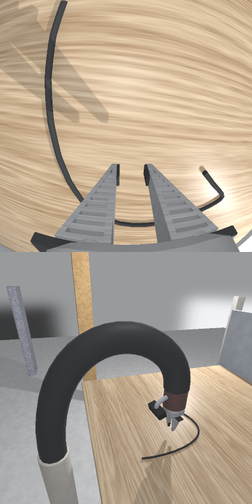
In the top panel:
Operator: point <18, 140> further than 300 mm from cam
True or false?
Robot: False
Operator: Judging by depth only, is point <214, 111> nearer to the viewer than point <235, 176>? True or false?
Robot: True
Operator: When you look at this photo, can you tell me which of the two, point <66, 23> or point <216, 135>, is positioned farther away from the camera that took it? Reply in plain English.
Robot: Probably point <216, 135>.
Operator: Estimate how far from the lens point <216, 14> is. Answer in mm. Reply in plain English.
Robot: Depth: 89 mm.
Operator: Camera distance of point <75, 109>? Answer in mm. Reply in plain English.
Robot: 117 mm or so.
